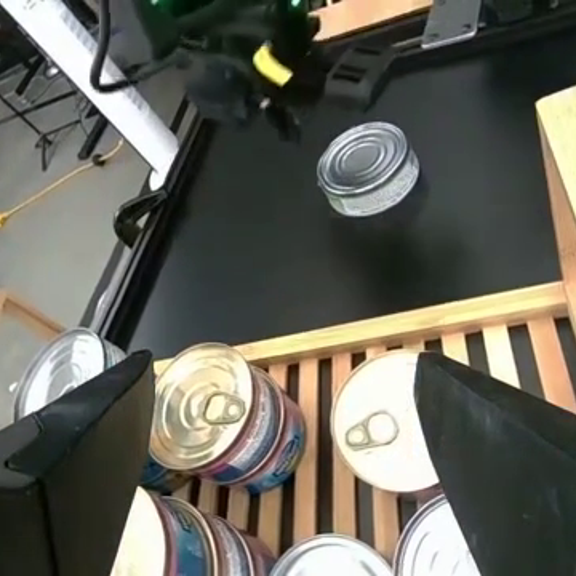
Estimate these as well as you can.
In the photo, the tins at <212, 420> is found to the left of the gripper.
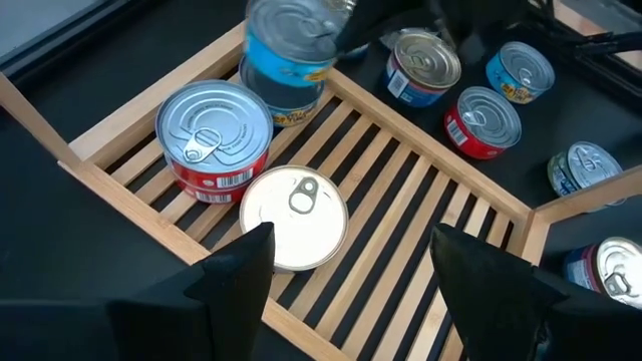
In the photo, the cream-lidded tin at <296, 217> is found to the left of the gripper.
